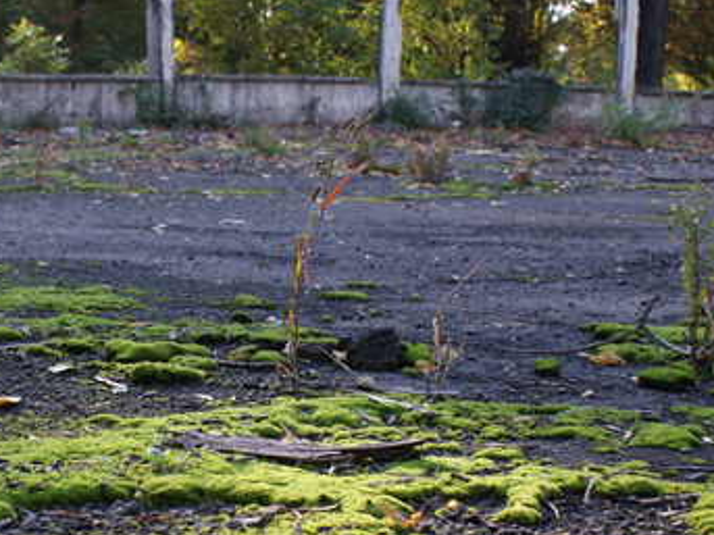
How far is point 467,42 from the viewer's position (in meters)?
19.8

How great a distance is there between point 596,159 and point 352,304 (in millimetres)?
8301

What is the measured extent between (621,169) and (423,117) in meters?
4.06

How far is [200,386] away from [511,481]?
3.39ft

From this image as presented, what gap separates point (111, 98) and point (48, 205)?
21.3 feet

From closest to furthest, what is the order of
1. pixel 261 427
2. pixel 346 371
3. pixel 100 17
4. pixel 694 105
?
pixel 261 427, pixel 346 371, pixel 694 105, pixel 100 17

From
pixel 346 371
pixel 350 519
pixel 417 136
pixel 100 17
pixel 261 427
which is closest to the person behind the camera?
pixel 350 519

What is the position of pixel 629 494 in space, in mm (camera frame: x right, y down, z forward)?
(539, 454, 2618)

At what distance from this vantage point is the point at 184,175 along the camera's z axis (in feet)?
32.6

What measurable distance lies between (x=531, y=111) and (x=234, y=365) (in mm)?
12500

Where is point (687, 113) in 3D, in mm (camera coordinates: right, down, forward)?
(4187, -1925, 17468)

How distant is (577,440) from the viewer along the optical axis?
3011mm

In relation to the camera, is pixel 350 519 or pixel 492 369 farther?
pixel 492 369

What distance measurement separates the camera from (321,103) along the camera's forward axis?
50.1 feet

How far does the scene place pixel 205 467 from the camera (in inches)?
103

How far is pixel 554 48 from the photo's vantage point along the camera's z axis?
2743 cm

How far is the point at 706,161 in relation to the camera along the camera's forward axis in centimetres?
1274

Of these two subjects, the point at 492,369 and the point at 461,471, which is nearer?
the point at 461,471

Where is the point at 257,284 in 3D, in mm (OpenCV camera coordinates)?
(-388, 66, 5002)

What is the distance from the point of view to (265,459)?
2.72 metres

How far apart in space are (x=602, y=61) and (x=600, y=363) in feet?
72.9

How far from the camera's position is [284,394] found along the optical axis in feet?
10.8

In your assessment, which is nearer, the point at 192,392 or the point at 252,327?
the point at 192,392
